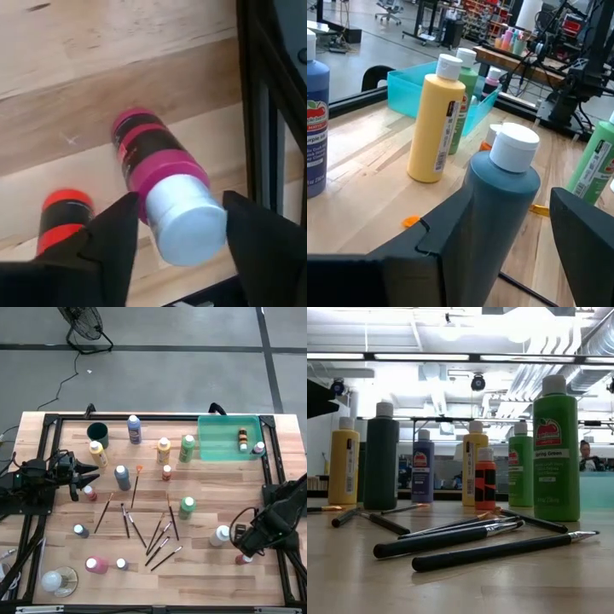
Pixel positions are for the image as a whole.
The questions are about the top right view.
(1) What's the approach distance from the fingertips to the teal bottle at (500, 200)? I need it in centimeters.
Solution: 4.9cm
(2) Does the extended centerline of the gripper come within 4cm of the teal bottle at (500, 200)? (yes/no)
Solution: yes
